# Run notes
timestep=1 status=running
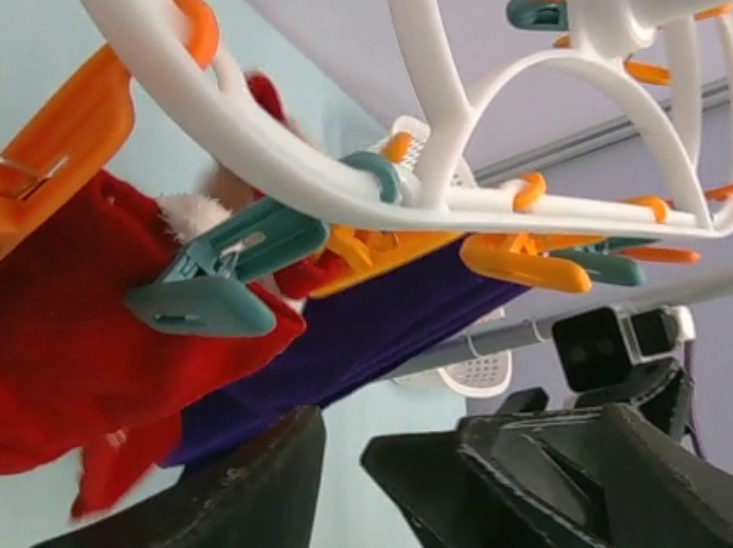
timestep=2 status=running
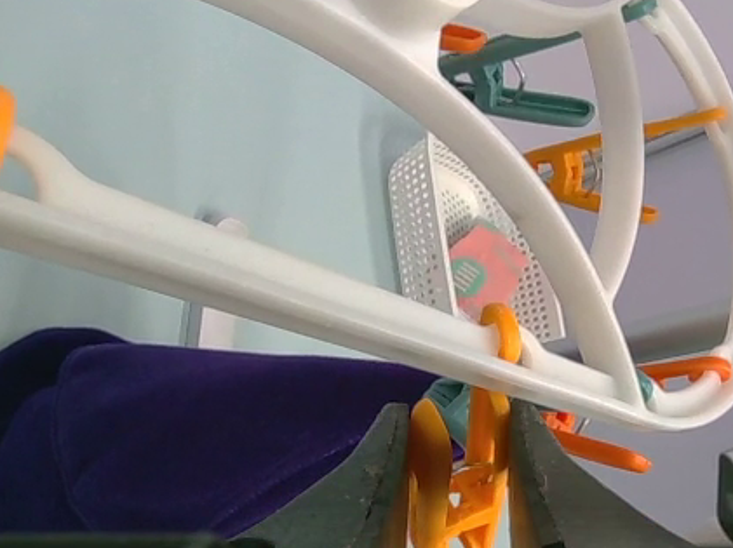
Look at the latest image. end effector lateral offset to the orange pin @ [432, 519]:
0.3 cm to the left
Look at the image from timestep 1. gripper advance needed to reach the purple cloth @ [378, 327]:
13.1 cm
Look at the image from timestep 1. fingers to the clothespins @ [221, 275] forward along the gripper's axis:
1.9 cm
